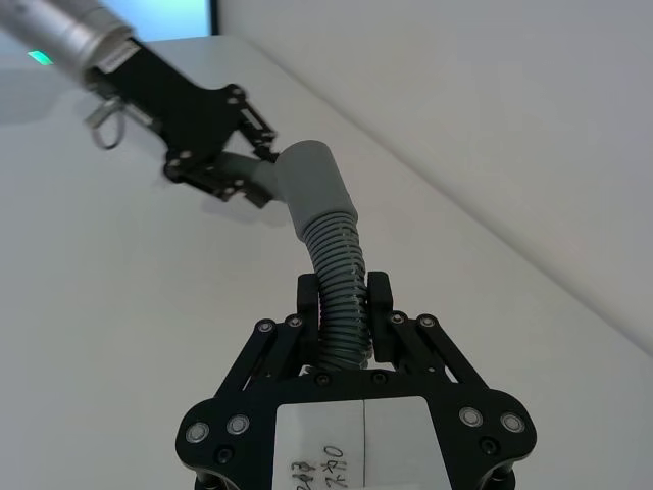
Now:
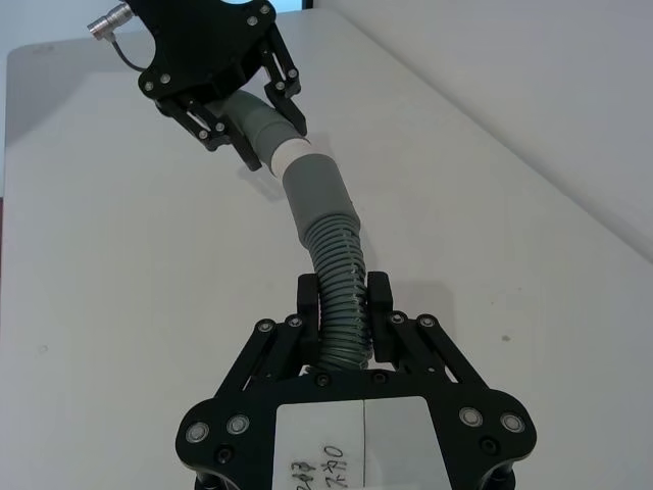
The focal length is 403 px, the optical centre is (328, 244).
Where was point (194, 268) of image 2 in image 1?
[96, 284]
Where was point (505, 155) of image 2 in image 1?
[400, 168]
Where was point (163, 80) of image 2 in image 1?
moved
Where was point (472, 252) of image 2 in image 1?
[371, 255]
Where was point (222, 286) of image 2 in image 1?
[127, 300]
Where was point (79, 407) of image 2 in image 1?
out of view
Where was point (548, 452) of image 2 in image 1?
hidden
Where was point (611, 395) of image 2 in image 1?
[488, 372]
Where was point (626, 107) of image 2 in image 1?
[492, 126]
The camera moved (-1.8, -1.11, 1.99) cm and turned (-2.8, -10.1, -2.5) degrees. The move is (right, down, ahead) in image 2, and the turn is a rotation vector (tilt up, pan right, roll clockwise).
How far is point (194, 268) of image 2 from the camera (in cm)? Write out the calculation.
Same point in image 1: (96, 284)
Lens distortion: small
With the camera's turn undone = (96, 284) rotated by (2.8, 10.1, 2.5) degrees = (182, 254)
Parallax in y = 254 − 268 = -14 px
Pixels from centre = 254 − 244 = 10 px
Depth = (focal length × move down − pixels from centre × move ahead) ÷ parallax = (403 × (-1.11) − 10 × 1.99) ÷ (-14) = (-447.33 − 19.9) ÷ (-14) = -467.23 ÷ (-14) = 33.4 cm
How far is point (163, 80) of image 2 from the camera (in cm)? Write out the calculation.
Same point in image 1: it moved, so can't triangulate
Depth ≈ 23.8 cm
